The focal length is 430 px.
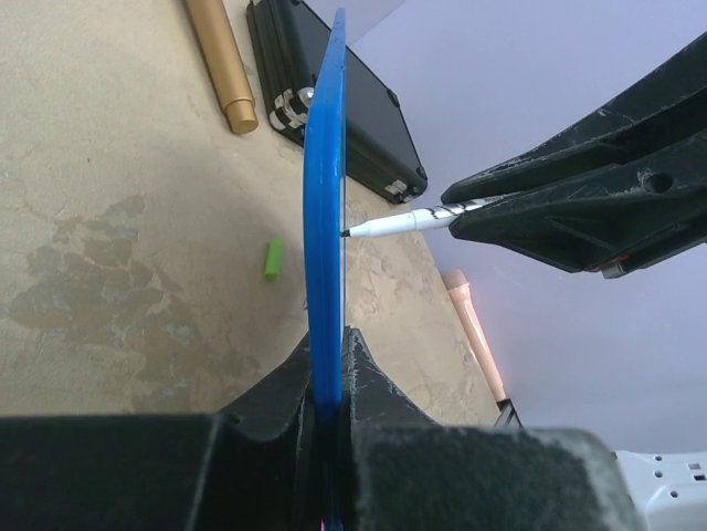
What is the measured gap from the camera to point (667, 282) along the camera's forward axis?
62.1 centimetres

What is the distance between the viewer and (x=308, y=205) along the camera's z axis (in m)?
0.069

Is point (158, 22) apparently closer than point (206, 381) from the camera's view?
No

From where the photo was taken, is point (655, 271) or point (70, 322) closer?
point (70, 322)

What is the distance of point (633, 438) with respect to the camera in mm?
649

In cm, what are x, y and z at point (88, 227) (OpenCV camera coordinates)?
(-15.9, -2.4, 24.9)

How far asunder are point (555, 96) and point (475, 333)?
0.405m

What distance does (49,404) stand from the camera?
197 millimetres

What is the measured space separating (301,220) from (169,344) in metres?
0.215

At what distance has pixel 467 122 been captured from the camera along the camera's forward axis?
75.1 cm

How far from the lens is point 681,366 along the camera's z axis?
61.7 cm

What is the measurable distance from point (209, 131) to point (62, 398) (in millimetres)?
257

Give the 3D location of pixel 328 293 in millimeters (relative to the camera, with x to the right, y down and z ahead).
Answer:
(-6, 4, 74)

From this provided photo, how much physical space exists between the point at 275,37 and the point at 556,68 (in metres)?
0.455

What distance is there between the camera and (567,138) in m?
0.188

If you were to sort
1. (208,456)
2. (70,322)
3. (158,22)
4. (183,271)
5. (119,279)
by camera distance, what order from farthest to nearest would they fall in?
(158,22) → (183,271) → (119,279) → (70,322) → (208,456)

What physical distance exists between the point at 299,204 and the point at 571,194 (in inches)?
12.56

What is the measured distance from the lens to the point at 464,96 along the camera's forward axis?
751mm

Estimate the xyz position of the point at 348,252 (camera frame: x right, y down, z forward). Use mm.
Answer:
(-14, -19, 500)

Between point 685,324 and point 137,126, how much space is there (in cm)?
72.3

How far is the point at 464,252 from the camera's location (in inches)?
29.97

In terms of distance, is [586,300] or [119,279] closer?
[119,279]

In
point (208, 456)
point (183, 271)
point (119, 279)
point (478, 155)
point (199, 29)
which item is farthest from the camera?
point (478, 155)
